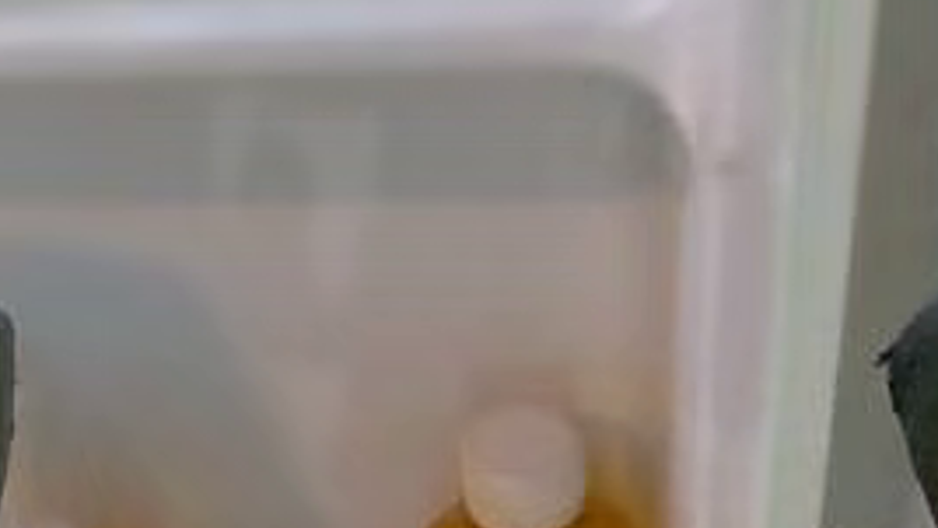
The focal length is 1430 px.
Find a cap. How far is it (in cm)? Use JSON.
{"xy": [519, 449], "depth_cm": 33.7}
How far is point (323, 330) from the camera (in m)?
0.34
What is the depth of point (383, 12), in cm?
22.9
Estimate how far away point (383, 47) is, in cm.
23.3
